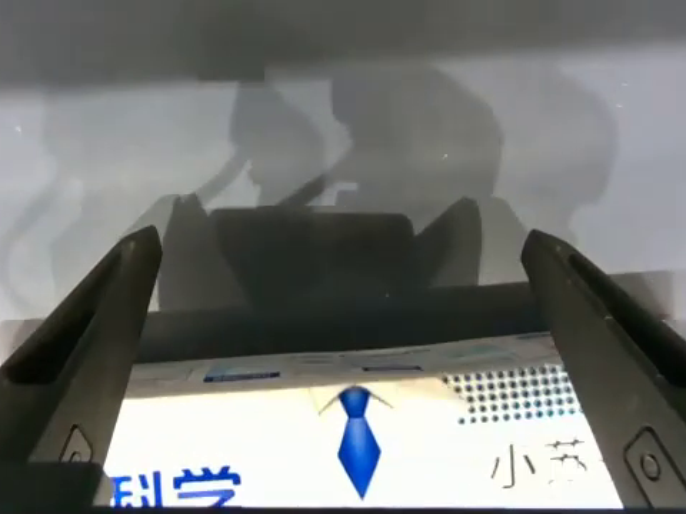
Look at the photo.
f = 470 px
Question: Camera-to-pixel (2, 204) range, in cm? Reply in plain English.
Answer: From the lens, pixel (2, 204) is about 14.7 cm away.

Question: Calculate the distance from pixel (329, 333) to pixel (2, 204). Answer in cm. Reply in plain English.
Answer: Pixel (329, 333) and pixel (2, 204) sit about 11.8 cm from each other.

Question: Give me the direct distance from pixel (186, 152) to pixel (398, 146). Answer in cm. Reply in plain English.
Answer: Going straight from pixel (186, 152) to pixel (398, 146) covers 7.0 cm.

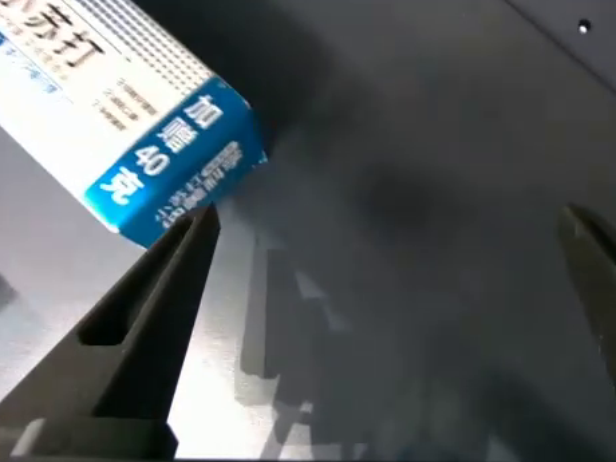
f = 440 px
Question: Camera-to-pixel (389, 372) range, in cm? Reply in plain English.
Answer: From the lens, pixel (389, 372) is about 16.0 cm away.

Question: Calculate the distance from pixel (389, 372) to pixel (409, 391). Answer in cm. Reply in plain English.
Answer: Pixel (389, 372) and pixel (409, 391) sit about 1.0 cm from each other.

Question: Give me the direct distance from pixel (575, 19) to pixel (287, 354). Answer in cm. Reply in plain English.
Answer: Going straight from pixel (575, 19) to pixel (287, 354) covers 17.9 cm.

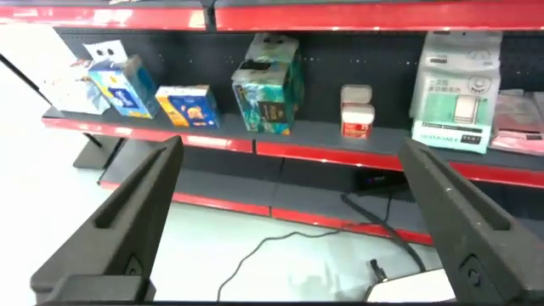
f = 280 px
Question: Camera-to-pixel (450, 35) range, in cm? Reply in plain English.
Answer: From the lens, pixel (450, 35) is about 70.9 cm away.

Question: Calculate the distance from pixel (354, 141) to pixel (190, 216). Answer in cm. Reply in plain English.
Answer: Pixel (354, 141) and pixel (190, 216) sit about 84.6 cm from each other.

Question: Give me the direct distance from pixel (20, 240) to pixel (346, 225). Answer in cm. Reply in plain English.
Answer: Going straight from pixel (20, 240) to pixel (346, 225) covers 151.0 cm.

